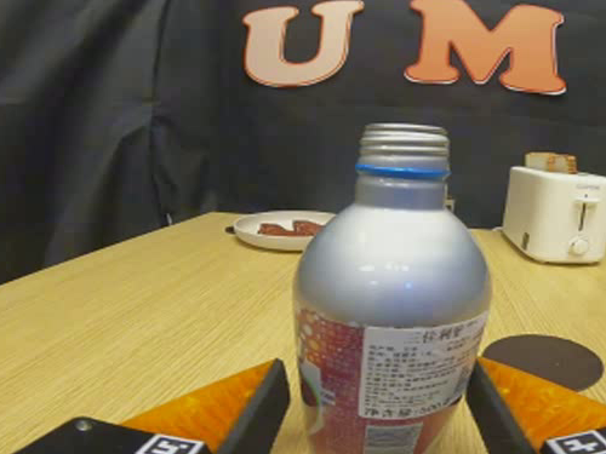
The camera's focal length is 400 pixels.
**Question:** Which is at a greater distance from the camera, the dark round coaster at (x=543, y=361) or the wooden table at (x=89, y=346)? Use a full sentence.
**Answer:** Ranking the dark round coaster at (x=543, y=361) and the wooden table at (x=89, y=346) by depth, the farther comes out as the wooden table.

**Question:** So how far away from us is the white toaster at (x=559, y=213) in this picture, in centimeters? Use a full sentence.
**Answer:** In camera coordinates, the white toaster at (x=559, y=213) has a depth of 44.4 cm.

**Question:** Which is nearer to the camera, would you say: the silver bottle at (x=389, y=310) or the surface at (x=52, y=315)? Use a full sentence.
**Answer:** Checking the silver bottle at (x=389, y=310) against the surface at (x=52, y=315), the one with less depth is the silver bottle at (x=389, y=310).

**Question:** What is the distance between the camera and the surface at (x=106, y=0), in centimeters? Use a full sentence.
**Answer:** From the lens, the surface at (x=106, y=0) is about 82.4 cm away.

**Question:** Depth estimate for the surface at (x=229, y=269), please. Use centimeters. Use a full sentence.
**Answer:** In camera coordinates, the surface at (x=229, y=269) has a depth of 50.9 cm.

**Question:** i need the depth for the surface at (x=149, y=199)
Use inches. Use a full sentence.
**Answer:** The camera sees the surface at (x=149, y=199) at a depth of 40.7 in.

